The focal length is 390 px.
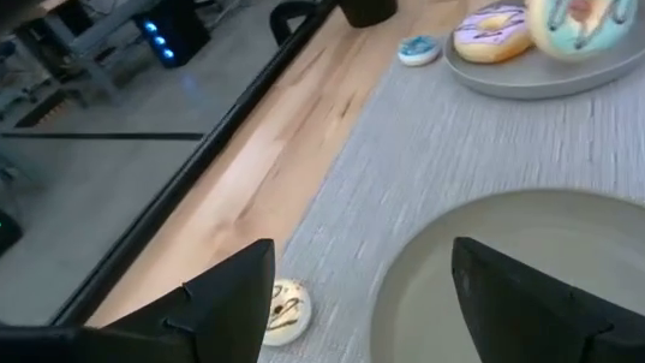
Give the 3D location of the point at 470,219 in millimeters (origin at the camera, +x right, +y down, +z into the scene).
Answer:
(105, 27, 272)

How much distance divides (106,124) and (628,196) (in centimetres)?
344.8

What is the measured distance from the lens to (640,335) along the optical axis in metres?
0.055

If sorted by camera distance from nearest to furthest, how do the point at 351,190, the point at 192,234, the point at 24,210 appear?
the point at 351,190
the point at 192,234
the point at 24,210

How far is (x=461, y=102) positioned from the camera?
1.290 feet

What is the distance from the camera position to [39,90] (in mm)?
3736

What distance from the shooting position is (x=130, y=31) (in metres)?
3.749

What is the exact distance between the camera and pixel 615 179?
10.66 inches

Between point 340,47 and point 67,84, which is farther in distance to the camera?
point 67,84

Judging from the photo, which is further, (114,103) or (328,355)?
(114,103)

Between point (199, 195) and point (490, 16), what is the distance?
0.378m

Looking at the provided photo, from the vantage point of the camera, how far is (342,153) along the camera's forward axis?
1.329 feet

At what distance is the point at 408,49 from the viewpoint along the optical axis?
0.474 m

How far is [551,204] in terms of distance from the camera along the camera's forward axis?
255 mm

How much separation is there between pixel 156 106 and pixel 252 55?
82.1cm

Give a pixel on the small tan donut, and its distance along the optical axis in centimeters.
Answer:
(285, 310), 27.4 centimeters

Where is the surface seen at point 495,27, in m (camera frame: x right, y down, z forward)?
(0.182, -0.162, 0.407)
